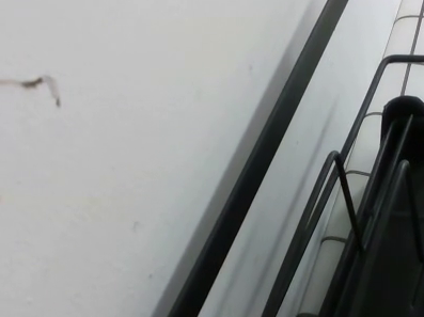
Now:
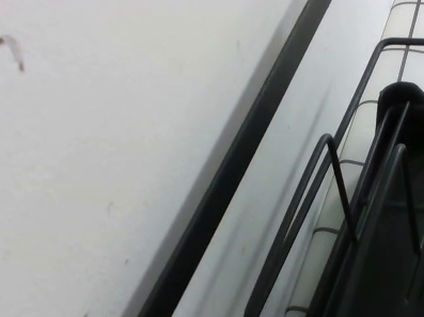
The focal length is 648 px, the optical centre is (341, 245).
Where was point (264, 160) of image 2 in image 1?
[274, 175]
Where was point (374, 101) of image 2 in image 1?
[378, 113]
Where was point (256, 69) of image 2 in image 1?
[267, 91]
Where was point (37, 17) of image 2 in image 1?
[71, 57]
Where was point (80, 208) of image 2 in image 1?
[109, 229]
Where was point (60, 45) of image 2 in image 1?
[91, 81]
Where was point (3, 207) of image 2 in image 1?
[43, 231]
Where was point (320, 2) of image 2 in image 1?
[327, 26]
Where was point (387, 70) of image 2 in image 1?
[390, 84]
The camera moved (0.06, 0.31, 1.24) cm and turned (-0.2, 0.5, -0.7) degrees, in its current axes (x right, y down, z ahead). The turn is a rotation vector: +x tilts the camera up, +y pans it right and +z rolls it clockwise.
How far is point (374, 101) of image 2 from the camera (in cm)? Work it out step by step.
Match in image 1: (378, 113)
Lens distortion: small
With the camera's turn undone = (378, 113) rotated by (0.2, -0.5, 0.7) degrees = (374, 111)
Shift in y = 111 - 101 = 10 px
Pixels from centre = 111 - 245 = -134 px
Depth = (focal length * move down - pixels from centre * move ahead) / shift = (648 * 0.31 - (-134) * 1.24) / 10 = (200.88 - (-166.16)) / 10 = 367.04 / 10 = 36.7 cm
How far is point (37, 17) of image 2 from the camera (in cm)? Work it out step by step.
Match in image 1: (71, 57)
Lens distortion: too large to triangulate
Depth: about 13.3 cm
